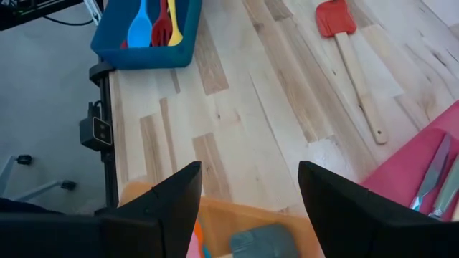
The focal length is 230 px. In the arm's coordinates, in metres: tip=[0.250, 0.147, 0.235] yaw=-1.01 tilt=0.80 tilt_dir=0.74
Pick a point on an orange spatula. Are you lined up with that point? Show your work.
Orange spatula: pixel (337, 25)
Spot straight below the gripper: (268, 213)
Offset right in the picture ~ 0.150 m
Offset up in the picture ~ 0.331 m
Picture right, in the arm's axes = (cos(yaw), sin(yaw)) = (cos(-1.01), sin(-1.01)) = (0.532, -0.847)
Picture up, in the arm's axes = (-sin(yaw), cos(yaw)) = (0.847, 0.532)
Move = offset right * picture right + offset up * picture up = 0.150 * (0.532, -0.847) + 0.331 * (0.847, 0.532) = (0.360, 0.049) m
Goal = tip + move = (0.250, 0.147) + (0.360, 0.049) = (0.610, 0.196) m
Distance to move = sqrt(0.360**2 + 0.049**2) = 0.363 m
Lined up (within 0.02 m)? 0.363 >= 0.02, so no
